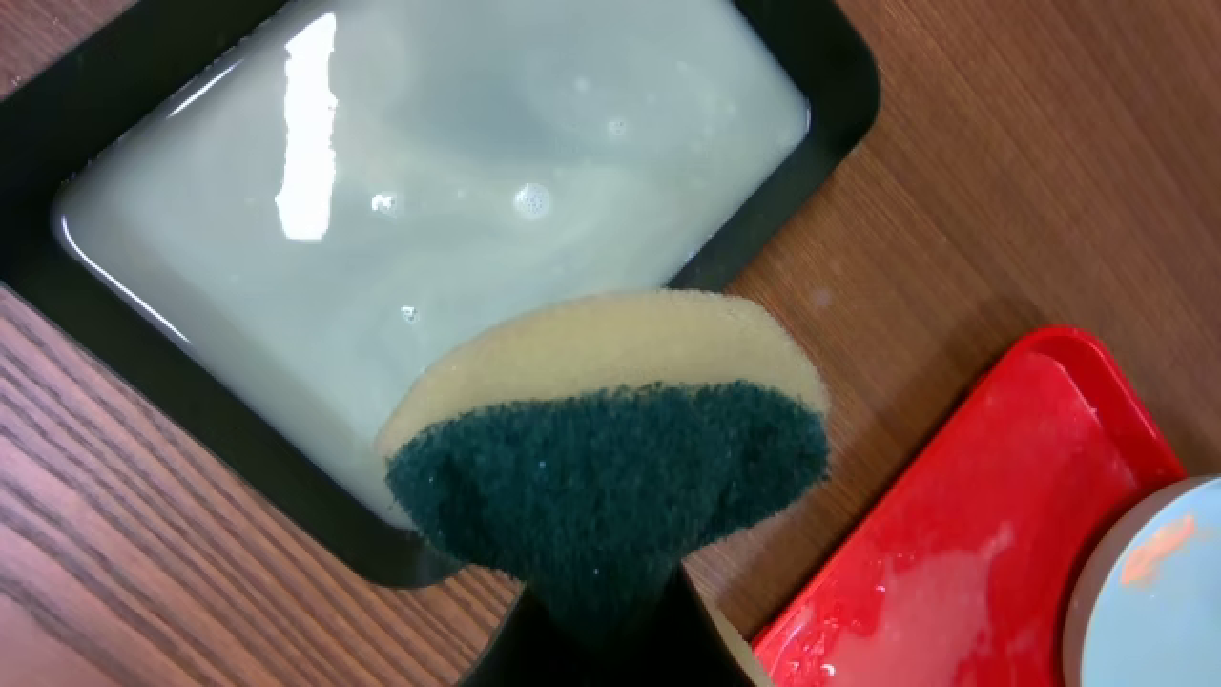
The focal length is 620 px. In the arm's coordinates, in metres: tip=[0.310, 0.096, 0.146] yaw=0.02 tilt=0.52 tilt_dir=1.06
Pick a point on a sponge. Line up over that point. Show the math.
Sponge: at (607, 436)
Where the gripper would land: (498, 425)
Error right in the image ≈ -0.008 m (as if seen from straight overhead; perspective puts the point's pixel right of the landing spot)
Error up in the image ≈ 0.025 m
Image right, in the arm's axes = (cos(yaw), sin(yaw)) = (cos(0.02), sin(0.02)) = (1.000, 0.020)
Image up, in the arm's axes = (-sin(yaw), cos(yaw)) = (-0.020, 1.000)
Move = error right * image right + error up * image up = -0.008 * (1.000, 0.020) + 0.025 * (-0.020, 1.000) = (-0.009, 0.025) m
Target = tip + move = (0.310, 0.096) + (-0.009, 0.025) = (0.301, 0.121) m
Distance to move = sqrt((-0.009)^2 + 0.025^2) = 0.027 m
Lined up before moving (within 0.02 m)? 0.027 >= 0.02, so no
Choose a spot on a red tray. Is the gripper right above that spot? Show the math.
Red tray: at (930, 607)
Where the gripper would land: (498, 425)
Error right in the image ≈ 0.216 m
Error up in the image ≈ -0.100 m
Image right, in the arm's axes = (cos(yaw), sin(yaw)) = (cos(0.02), sin(0.02)) = (1.000, 0.020)
Image up, in the arm's axes = (-sin(yaw), cos(yaw)) = (-0.020, 1.000)
Move = error right * image right + error up * image up = 0.216 * (1.000, 0.020) + (-0.100) * (-0.020, 1.000) = (0.218, -0.096) m
Target = tip + move = (0.310, 0.096) + (0.218, -0.096) = (0.528, 0.000) m
Distance to move = sqrt(0.218^2 + (-0.096)^2) = 0.238 m
Lined up (within 0.02 m)? 0.238 >= 0.02, so no
